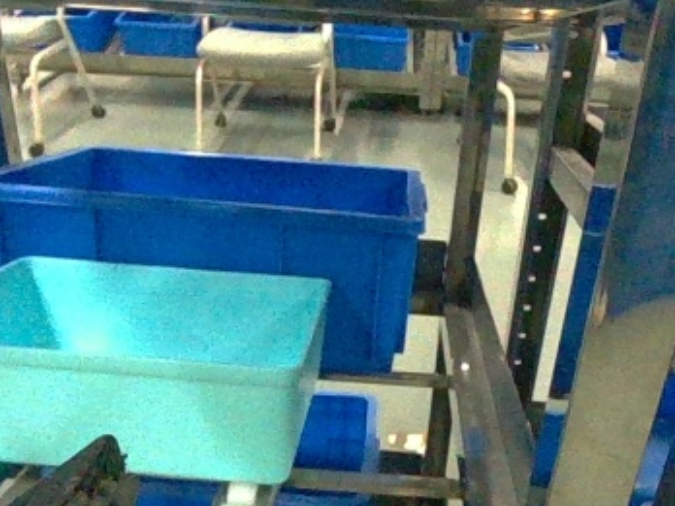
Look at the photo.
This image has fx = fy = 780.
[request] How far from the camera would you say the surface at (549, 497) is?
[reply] 34.2 cm
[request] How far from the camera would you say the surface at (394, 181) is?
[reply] 111.3 cm
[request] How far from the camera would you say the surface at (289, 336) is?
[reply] 80.5 cm
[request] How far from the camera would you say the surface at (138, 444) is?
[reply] 59.8 cm
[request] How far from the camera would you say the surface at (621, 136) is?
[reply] 27.9 cm
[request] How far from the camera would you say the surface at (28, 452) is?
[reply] 60.9 cm
